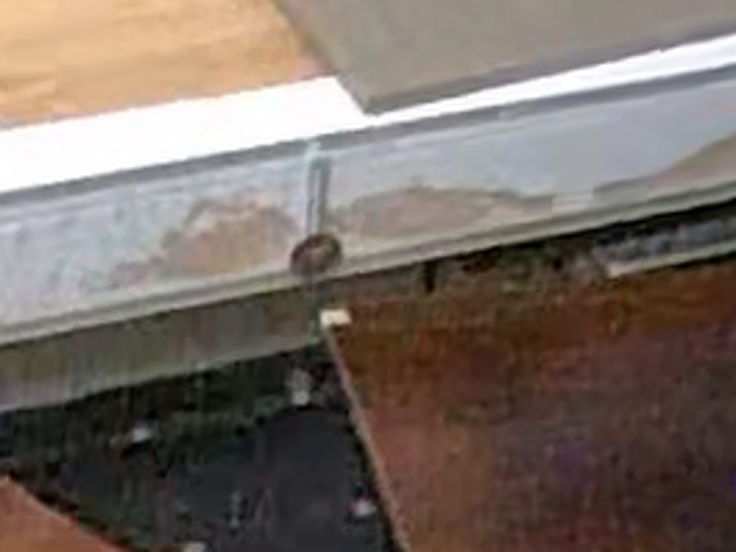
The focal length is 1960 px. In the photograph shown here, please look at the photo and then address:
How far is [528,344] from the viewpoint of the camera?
0.977 metres

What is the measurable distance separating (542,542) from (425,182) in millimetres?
171

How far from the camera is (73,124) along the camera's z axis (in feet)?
2.767

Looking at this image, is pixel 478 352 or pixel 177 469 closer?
pixel 177 469

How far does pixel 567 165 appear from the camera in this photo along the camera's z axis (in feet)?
3.036

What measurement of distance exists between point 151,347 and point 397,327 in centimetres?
12.9

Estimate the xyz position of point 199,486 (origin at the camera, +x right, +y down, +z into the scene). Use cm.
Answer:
(-7.5, 9.4, 86.7)

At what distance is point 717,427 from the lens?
0.954 meters

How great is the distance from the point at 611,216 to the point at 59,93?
0.896ft

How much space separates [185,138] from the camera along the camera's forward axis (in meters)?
0.854

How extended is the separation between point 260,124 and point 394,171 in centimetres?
6.5

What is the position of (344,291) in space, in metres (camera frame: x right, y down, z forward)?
(-0.012, 0.007, 0.949)

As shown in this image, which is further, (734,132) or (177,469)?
(734,132)

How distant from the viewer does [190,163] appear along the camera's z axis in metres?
0.850

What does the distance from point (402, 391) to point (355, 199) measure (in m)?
0.107

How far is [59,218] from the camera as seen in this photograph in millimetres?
828

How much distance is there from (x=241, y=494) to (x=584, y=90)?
9.62 inches

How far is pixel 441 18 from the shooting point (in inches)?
39.39

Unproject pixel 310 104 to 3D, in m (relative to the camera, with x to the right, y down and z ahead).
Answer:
(-0.025, -0.076, 0.871)

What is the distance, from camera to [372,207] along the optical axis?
0.890 meters
